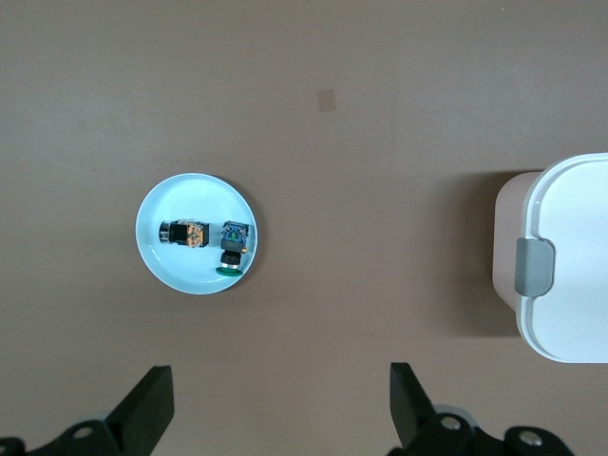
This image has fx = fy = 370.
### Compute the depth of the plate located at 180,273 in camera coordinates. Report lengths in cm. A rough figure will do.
57

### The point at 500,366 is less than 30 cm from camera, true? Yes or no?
no

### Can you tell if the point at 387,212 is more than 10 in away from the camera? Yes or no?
yes

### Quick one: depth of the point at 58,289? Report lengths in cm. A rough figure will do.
59

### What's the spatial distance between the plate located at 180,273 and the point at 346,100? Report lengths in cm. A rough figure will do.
36

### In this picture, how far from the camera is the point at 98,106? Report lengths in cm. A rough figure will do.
54

